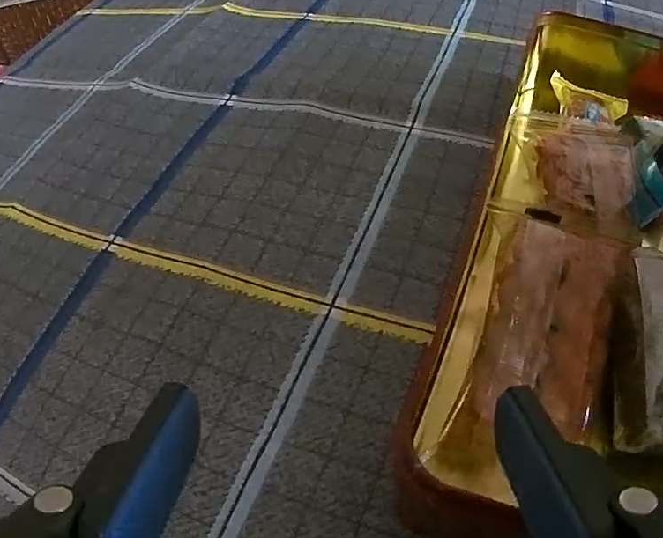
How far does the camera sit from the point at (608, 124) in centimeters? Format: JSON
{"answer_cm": 21.2}
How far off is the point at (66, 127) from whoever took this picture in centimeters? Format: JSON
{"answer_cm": 28.5}
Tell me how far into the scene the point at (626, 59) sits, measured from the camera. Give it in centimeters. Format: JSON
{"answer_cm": 23.0}
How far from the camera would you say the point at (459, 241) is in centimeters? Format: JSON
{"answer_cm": 20.9}
